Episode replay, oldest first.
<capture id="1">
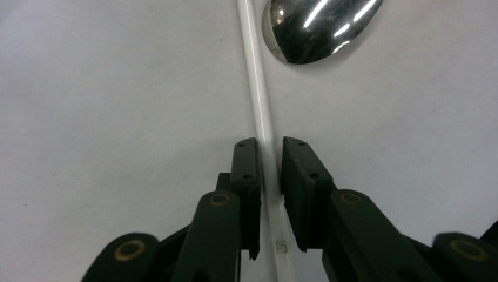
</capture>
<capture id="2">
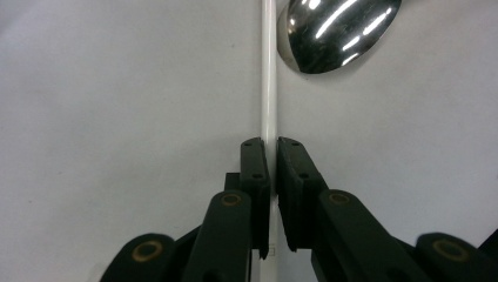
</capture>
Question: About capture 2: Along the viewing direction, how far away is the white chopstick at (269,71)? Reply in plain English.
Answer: Close to 11.1cm.

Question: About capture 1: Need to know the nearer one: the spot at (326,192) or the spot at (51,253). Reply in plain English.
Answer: That's the spot at (326,192).

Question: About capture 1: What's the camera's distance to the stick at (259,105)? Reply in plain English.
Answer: It's 11.0cm away.

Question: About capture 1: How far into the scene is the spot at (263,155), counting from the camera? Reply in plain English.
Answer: That's 9.9cm.

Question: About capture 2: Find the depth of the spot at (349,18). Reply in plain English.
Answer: Around 10.7cm.

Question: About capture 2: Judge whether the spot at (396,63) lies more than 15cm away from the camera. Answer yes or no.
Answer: No

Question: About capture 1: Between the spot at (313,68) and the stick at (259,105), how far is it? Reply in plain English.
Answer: Roughly 2.8cm in a straight line.

